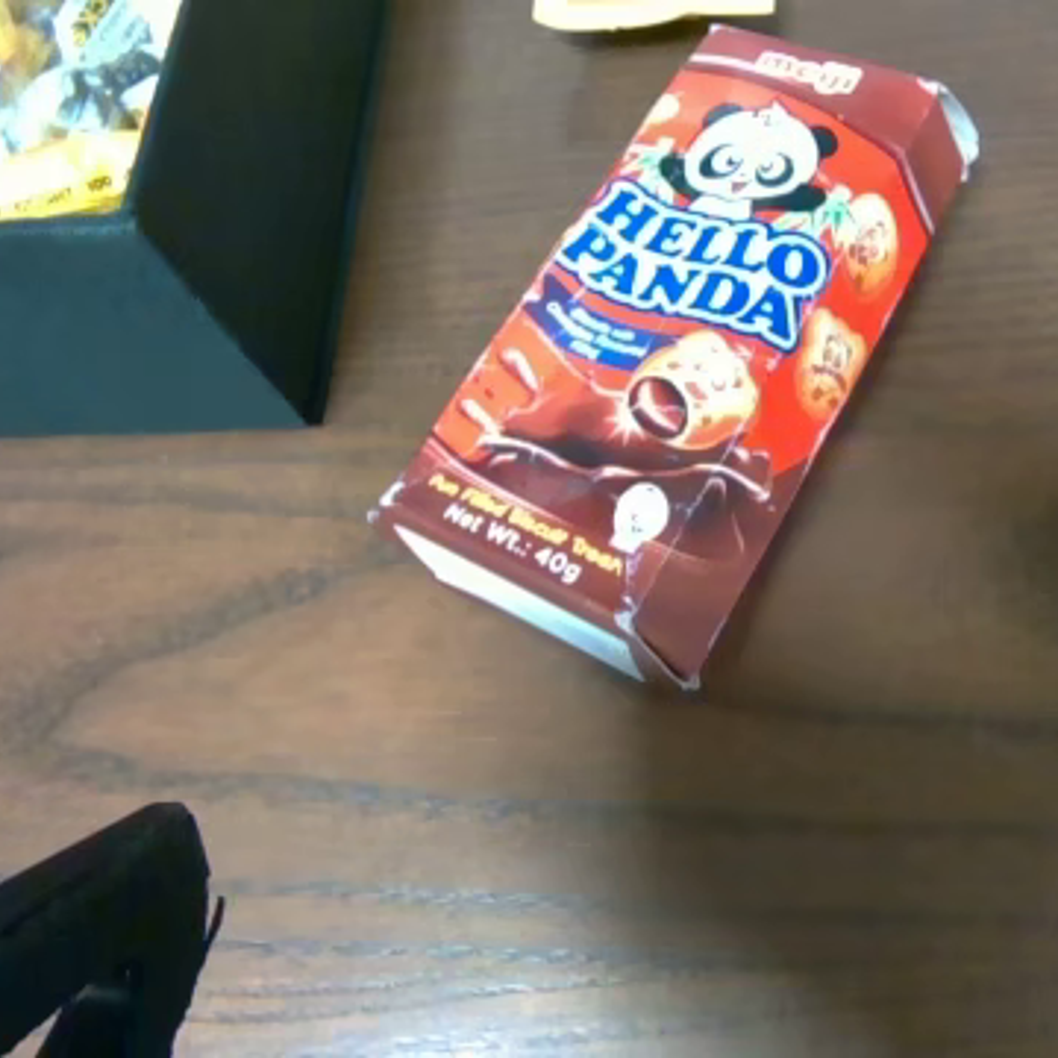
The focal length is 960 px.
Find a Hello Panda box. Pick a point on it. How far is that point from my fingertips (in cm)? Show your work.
Where the fingertips would meet: pixel (650, 875), depth ≈ 9.5 cm
Hello Panda box: pixel (592, 495), depth ≈ 17.8 cm
Ahead = object depth − fingertip depth = 17.8 − 9.5 = 8.3 cm
Right of the fingertips ≈ -1.1 cm
Down from the fingertips ≈ -4.0 cm
Distance = √(ahead² + right² + down²) = √(8.3² + (-1.1)² + (-4.0)²) = 9.3 cm
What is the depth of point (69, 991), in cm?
7.8
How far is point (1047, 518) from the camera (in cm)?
21.3
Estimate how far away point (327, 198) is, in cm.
25.0
